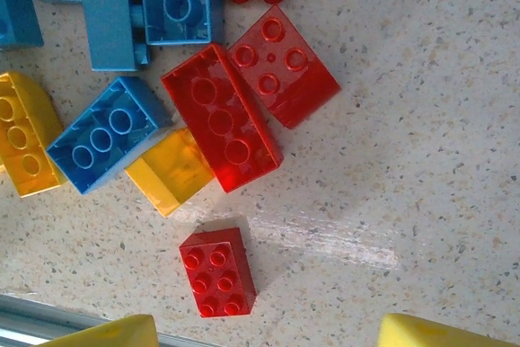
If you convert top-origin pixel y to y-up coordinates using y' = height - y, which has the smaller y', the yellow brick at (171,171) or the long red brick at (223,117)?
=> the yellow brick
Is the strip of image to the left of the yellow brick at (171,171) narrower than the strip to its right?
=> yes
